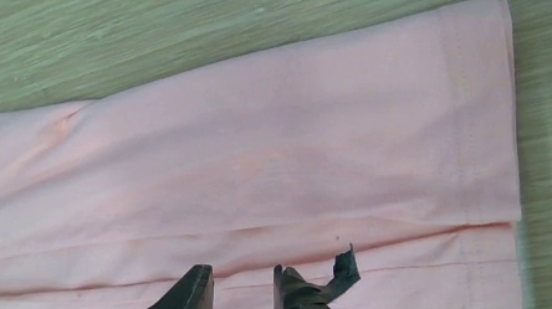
**Question:** Teleop check — nudging the hand 5 cm forward, would it still be short of the pink cloth at (37,225)? Return a boolean.
**Answer:** True

**Question:** lateral offset of the pink cloth at (37,225) from the end effector's fingertips. (in cm)
**Answer:** 14.4 cm left.

